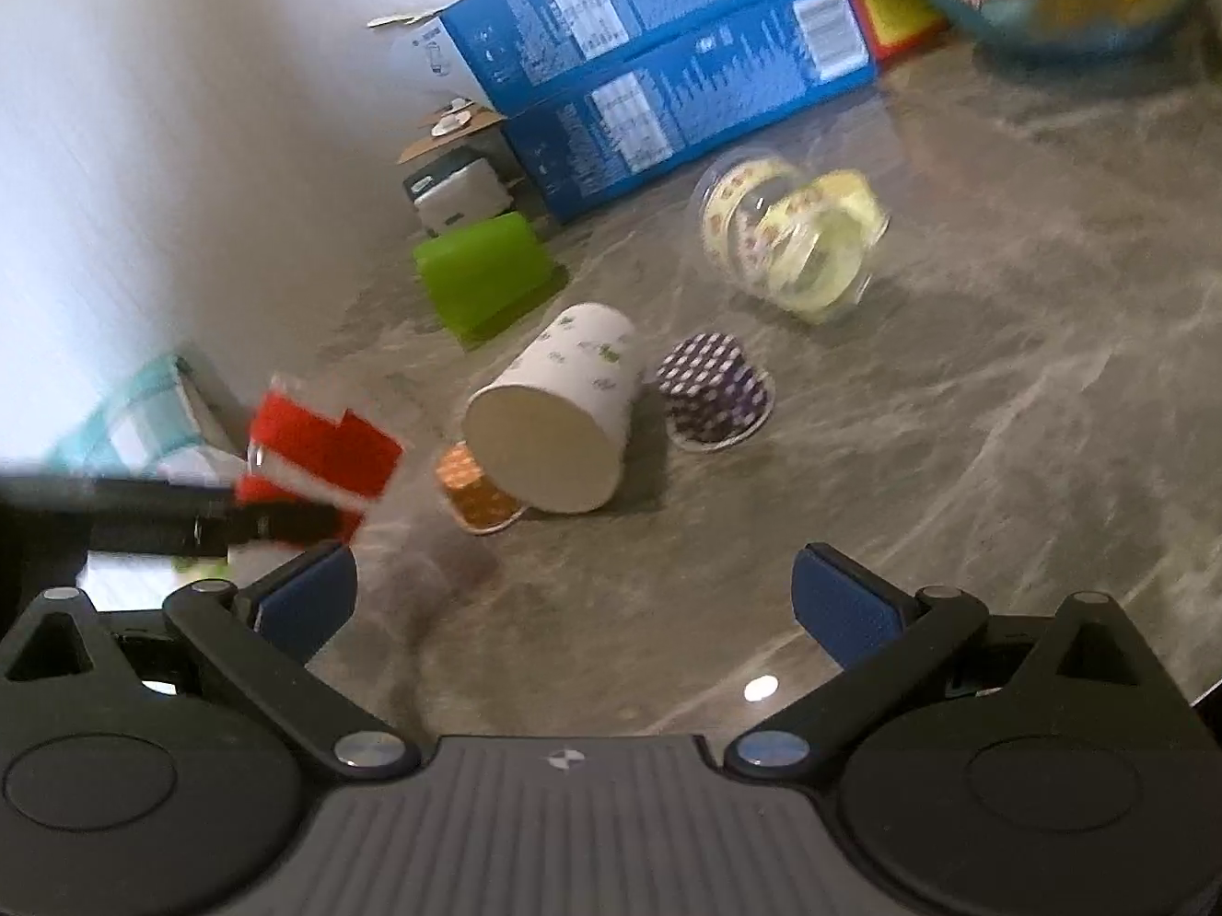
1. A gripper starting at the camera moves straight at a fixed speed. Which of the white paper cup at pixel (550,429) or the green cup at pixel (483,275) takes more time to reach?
the green cup
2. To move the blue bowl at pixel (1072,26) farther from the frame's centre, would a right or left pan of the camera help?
left
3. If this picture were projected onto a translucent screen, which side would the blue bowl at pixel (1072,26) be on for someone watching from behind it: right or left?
left
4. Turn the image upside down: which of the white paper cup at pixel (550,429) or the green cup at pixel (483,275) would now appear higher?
the white paper cup
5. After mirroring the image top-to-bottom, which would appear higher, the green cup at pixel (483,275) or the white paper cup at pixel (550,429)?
the white paper cup
